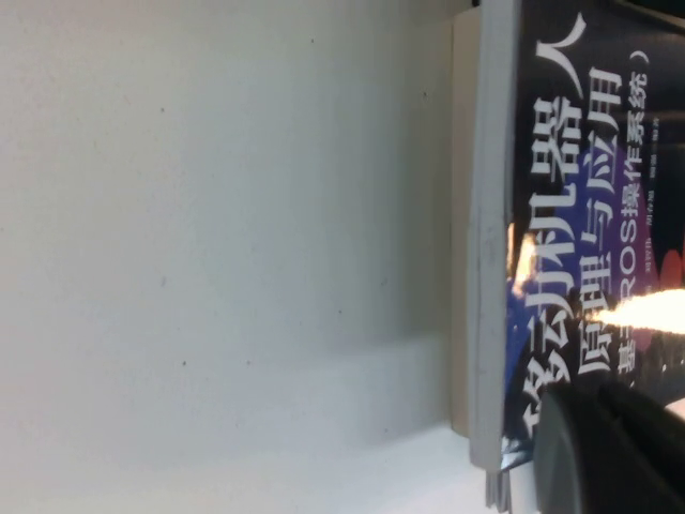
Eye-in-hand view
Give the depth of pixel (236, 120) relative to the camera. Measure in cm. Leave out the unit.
20.8

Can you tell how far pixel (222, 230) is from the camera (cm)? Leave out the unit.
20.6

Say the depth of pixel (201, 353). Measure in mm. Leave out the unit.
203

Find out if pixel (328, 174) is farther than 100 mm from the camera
yes

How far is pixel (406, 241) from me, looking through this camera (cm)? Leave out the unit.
26.2

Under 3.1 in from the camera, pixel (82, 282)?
no

